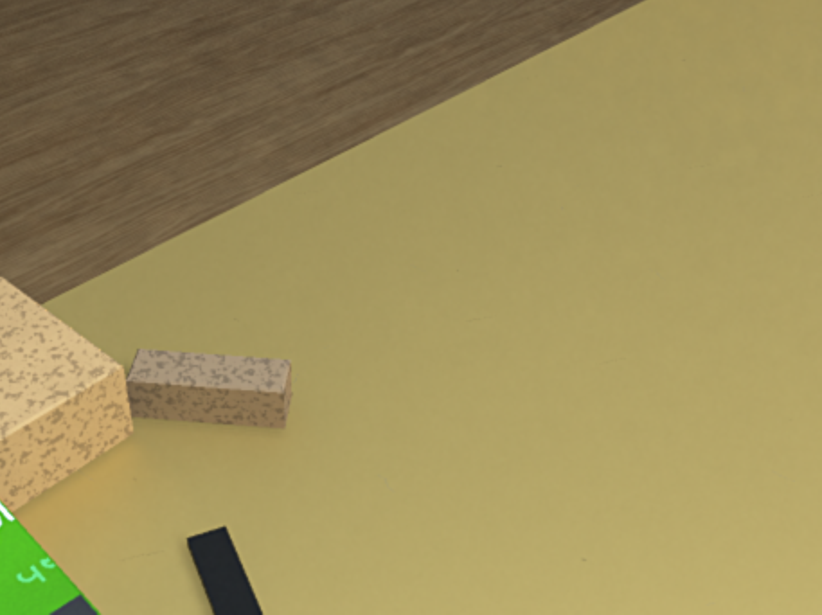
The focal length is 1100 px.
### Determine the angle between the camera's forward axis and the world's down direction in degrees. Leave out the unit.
52

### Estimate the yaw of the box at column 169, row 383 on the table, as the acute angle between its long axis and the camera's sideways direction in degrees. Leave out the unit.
3

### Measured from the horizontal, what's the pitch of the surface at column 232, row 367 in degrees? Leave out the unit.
0

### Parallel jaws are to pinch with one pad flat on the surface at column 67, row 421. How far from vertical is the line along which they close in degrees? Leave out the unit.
90

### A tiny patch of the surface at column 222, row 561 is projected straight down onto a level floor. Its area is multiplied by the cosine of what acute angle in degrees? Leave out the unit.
0

